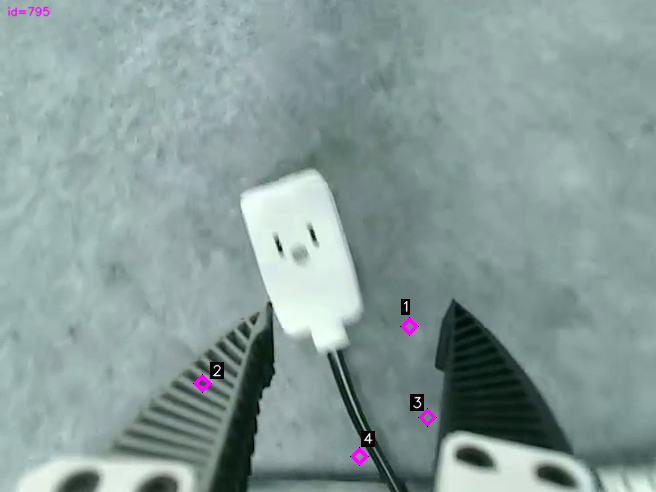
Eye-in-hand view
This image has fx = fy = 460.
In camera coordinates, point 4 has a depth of 16.8 cm.
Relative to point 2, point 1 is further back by 7.8 cm.
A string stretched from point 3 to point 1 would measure 3.3 cm.
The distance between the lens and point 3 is 16.9 cm.
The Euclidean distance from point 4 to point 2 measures 9.8 cm.
